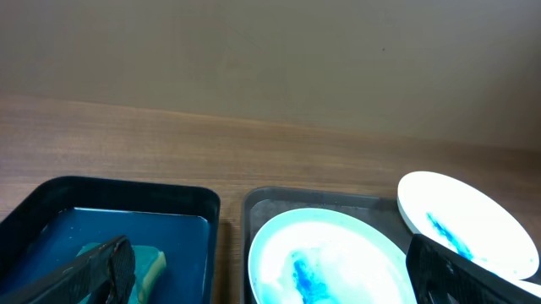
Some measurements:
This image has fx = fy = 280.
Moving forward 300 mm, would the gripper's fingertips go farther than the plate near (324, 258)?
=> yep
right or left: where does the green sponge near (150, 264) have to go to get to the plate near (324, 258)?
=> right
Using the dark tray near (271, 201) as the anchor, say whether the green sponge near (150, 264) is right or left of it in the image.
=> left
Judging by depth from the camera, is the green sponge near (150, 264) closer or farther than the dark tray near (271, 201)?
=> closer
To put the green sponge near (150, 264) at the dark tray near (271, 201), which way in the frame must it move? Answer with up or down.
=> up
